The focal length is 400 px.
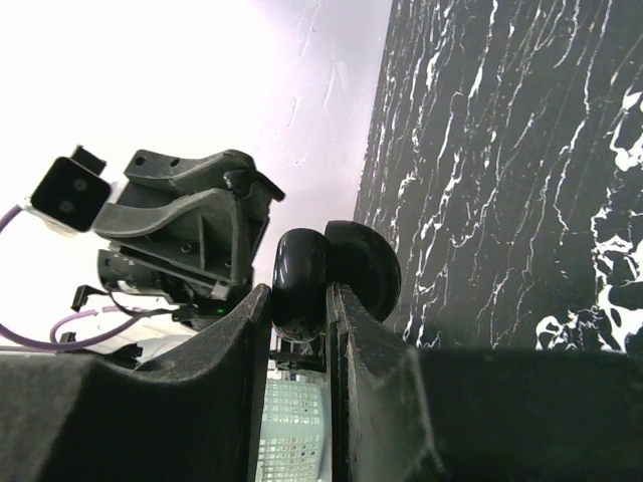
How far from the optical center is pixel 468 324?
0.334 meters

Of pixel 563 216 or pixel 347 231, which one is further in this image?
pixel 563 216

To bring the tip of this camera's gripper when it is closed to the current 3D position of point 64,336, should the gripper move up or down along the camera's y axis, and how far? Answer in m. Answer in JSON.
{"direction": "down", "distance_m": 0.094}

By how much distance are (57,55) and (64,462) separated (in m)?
0.836

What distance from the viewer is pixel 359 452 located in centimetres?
6.9

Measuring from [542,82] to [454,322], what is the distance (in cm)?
20.5

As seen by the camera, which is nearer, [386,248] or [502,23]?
[386,248]

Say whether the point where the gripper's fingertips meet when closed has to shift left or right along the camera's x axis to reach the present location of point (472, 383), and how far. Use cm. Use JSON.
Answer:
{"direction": "right", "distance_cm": 2.1}

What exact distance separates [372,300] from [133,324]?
1.212ft

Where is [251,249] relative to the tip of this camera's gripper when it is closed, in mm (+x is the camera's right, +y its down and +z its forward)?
(-37, -14, 107)

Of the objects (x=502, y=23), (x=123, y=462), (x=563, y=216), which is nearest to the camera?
(x=123, y=462)

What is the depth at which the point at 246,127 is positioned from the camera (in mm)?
745

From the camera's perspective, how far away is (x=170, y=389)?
0.044 metres

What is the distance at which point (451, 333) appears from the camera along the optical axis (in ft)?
1.187

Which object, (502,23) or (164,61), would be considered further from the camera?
(164,61)

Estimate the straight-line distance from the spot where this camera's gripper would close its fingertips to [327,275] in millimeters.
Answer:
11

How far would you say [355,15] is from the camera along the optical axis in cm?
68.7

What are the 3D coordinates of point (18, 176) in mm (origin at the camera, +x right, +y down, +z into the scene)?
(-569, -128, 732)

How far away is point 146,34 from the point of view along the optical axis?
667 mm

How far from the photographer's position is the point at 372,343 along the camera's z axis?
8.7cm

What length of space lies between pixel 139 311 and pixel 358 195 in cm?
47.8

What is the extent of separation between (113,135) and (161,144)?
0.086 metres

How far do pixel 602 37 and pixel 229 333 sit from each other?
0.262 meters

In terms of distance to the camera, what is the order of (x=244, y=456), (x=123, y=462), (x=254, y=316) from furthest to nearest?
(x=254, y=316)
(x=244, y=456)
(x=123, y=462)

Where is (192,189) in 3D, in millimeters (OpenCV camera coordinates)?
(-80, -34, 245)

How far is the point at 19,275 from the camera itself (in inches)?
31.61

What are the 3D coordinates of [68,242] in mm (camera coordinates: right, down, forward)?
(-510, -5, 788)
